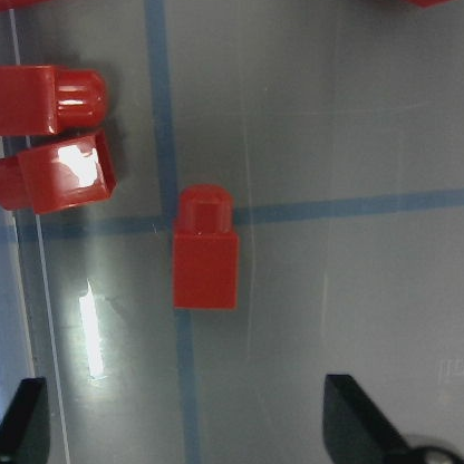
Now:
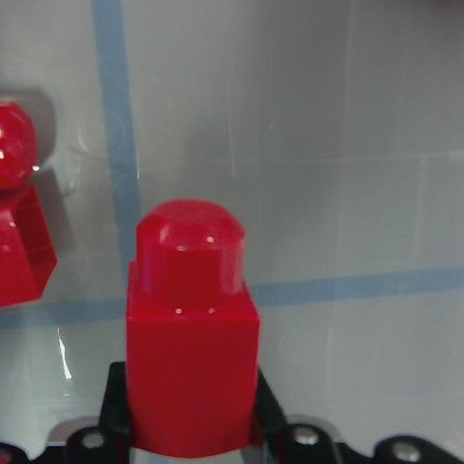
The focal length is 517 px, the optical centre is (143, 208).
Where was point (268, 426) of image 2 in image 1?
on the gripper
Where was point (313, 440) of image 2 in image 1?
on the gripper
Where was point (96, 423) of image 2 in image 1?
on the gripper
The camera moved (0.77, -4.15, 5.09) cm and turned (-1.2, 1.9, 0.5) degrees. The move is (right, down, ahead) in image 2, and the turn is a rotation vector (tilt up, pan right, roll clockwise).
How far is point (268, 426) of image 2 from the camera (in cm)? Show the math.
Same point in image 1: it moves with the camera, so can't triangulate
Estimated depth ≈ 12.0 cm
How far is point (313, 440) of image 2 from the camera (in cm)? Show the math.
Same point in image 1: it moves with the camera, so can't triangulate
Estimated depth ≈ 11.1 cm
